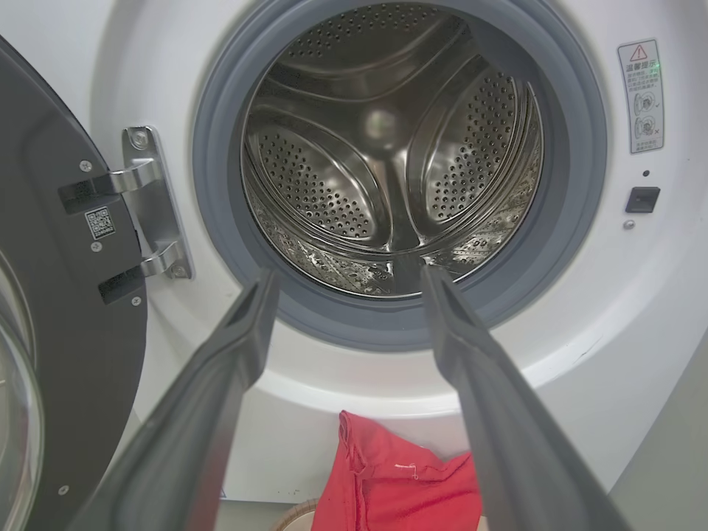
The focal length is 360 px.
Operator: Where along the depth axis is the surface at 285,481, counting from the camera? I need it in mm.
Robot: 499 millimeters.
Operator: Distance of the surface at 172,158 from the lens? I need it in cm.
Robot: 30 centimeters.
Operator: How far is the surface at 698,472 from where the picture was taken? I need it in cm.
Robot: 56 centimeters.
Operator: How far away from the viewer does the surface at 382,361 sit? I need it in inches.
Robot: 16 inches.
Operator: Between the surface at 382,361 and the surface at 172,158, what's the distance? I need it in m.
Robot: 0.28 meters.
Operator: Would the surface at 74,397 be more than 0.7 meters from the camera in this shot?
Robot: No.
